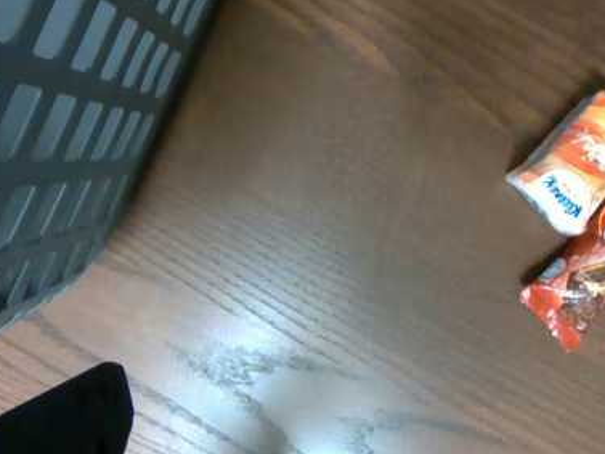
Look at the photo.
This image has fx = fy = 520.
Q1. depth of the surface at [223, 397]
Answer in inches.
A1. Approximately 13.9 inches.

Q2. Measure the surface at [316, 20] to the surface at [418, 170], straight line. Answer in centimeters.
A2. That's roughly 11.3 centimeters.

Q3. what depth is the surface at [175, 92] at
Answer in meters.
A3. Estimated at 0.325 meters.

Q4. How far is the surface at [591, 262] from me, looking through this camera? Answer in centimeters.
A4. Maybe 29.2 centimeters.

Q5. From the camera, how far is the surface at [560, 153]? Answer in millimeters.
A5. Close to 277 millimeters.

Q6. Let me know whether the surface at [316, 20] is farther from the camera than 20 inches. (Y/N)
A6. N

